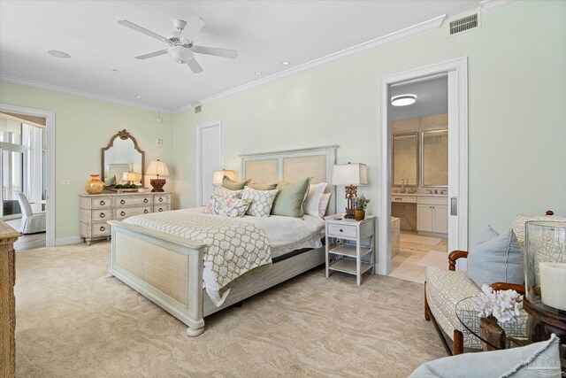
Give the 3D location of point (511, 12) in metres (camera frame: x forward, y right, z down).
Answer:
(2.57, 2.18, -1.68)

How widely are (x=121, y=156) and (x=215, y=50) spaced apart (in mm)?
4031

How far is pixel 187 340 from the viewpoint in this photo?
196cm

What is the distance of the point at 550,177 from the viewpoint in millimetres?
2418

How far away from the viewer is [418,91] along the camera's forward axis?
4527 mm

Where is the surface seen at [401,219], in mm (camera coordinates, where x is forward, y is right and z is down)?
(6488, 2837, 744)

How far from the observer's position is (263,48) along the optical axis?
346cm

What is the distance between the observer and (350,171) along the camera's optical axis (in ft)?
10.5

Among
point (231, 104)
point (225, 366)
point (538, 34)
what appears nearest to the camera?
point (225, 366)

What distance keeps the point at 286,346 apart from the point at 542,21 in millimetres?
3539

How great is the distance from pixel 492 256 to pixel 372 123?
6.99 ft

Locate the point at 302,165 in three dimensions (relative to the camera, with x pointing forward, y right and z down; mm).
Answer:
(4023, 296, -356)

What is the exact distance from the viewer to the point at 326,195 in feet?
12.0

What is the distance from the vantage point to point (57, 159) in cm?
489

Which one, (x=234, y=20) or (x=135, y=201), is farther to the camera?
(x=135, y=201)

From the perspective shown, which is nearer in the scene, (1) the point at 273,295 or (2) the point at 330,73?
(1) the point at 273,295

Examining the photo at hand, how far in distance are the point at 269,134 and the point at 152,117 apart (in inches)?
129

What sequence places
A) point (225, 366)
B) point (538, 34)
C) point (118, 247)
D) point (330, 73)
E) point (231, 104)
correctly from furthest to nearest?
point (231, 104)
point (330, 73)
point (118, 247)
point (538, 34)
point (225, 366)

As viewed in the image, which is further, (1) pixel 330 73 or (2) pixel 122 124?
(2) pixel 122 124

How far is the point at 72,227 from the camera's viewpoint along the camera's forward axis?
5066 mm

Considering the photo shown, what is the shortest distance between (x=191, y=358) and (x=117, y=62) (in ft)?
13.1

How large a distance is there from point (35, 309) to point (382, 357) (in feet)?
9.66

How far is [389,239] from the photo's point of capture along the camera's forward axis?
11.0 feet
